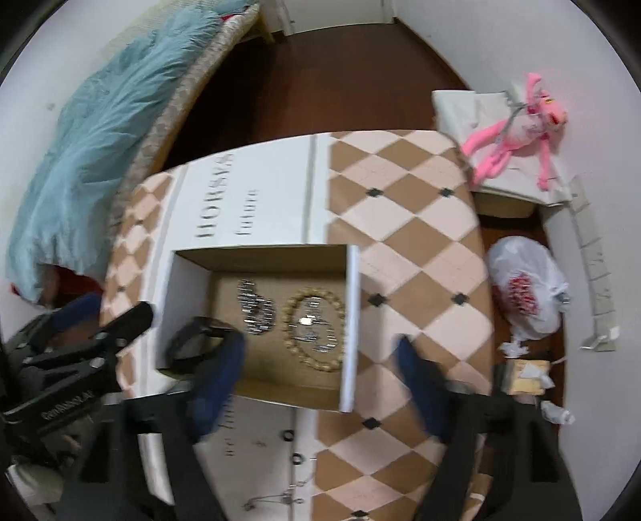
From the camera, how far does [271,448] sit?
8.22 inches

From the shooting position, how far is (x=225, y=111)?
3.628ft

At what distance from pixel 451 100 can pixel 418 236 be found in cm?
70.5

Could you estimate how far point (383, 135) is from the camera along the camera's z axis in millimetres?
286

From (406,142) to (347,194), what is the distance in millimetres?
116

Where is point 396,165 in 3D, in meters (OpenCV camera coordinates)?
(0.094, -0.130, 0.270)

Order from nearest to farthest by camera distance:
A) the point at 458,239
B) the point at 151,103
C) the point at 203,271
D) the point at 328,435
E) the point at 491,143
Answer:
the point at 328,435, the point at 458,239, the point at 203,271, the point at 151,103, the point at 491,143

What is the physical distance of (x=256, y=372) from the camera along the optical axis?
0.23 m

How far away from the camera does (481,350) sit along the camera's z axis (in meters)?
0.19

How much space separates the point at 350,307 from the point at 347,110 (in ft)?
3.48

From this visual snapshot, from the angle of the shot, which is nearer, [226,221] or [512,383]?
[226,221]

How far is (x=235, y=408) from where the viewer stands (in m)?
0.23

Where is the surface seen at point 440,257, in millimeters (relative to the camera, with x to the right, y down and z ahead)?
(123, -16, 229)

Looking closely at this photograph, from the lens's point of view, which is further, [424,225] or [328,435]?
[424,225]

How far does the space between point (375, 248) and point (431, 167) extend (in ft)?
0.43

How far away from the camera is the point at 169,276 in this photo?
0.21m

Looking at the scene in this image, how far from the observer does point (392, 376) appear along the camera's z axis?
8.22 inches
